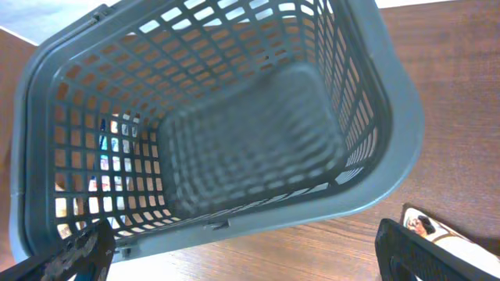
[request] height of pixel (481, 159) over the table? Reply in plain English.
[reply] It's 0.000 m up.
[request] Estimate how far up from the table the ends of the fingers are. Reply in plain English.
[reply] The tips are 0.377 m up.
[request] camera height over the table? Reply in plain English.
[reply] The camera is at 0.470 m.
